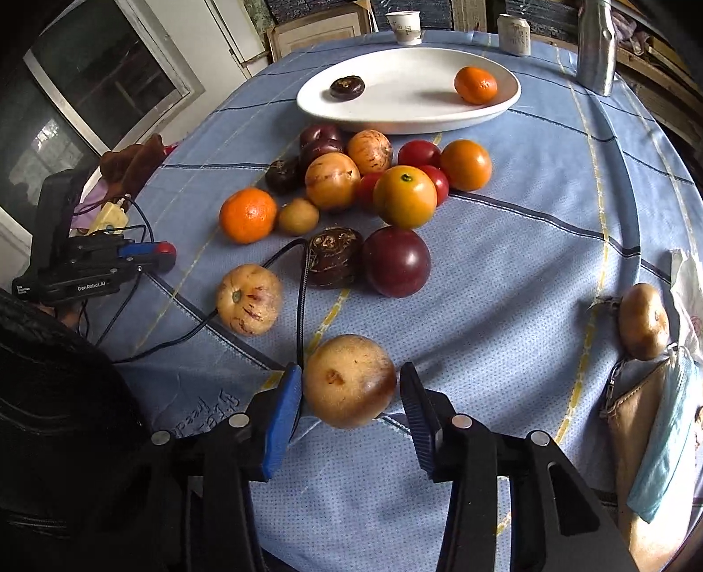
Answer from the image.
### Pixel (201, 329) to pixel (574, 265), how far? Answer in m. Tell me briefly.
The distance separating pixel (201, 329) and pixel (574, 265) is roughly 0.27 m.

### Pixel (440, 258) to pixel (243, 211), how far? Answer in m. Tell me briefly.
The distance separating pixel (440, 258) and pixel (243, 211) is roughly 0.14 m.

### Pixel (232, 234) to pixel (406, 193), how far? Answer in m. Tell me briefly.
The distance separating pixel (232, 234) and pixel (406, 193) is roughly 0.13 m.

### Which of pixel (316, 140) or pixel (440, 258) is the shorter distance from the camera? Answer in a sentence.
In this photo, of pixel (316, 140) and pixel (440, 258), the one closer to the camera is pixel (440, 258).

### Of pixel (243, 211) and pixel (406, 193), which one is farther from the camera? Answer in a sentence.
Of pixel (406, 193) and pixel (243, 211), the one farther from the camera is pixel (243, 211).

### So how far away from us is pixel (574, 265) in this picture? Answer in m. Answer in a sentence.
Relative to the camera, pixel (574, 265) sits at a depth of 0.13 m.

